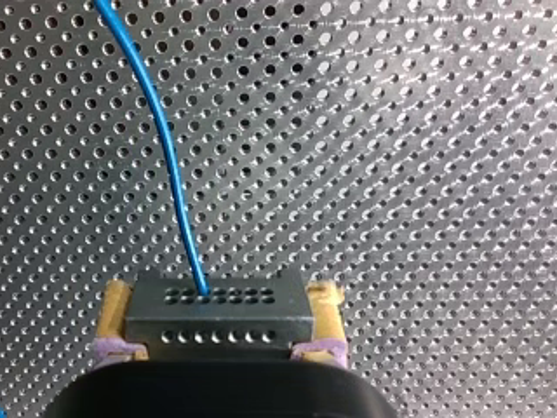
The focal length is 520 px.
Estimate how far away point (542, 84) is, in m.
0.381
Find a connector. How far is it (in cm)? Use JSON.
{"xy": [216, 316], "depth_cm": 11.1}
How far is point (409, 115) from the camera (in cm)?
39.8
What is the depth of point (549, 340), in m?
0.478
